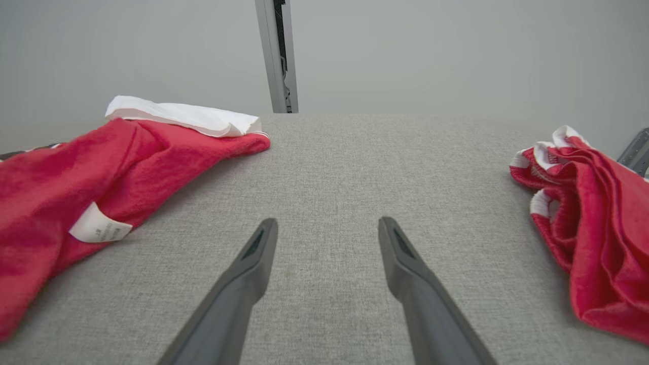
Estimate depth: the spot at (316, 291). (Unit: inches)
Approximately 5.7 in
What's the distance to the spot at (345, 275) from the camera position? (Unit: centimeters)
Approximately 15.2 cm
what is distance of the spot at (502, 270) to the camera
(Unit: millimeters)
Approximately 156 mm
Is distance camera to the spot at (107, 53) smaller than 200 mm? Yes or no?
No
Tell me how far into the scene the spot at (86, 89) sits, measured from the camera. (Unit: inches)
Approximately 23.2 in
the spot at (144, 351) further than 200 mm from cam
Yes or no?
No
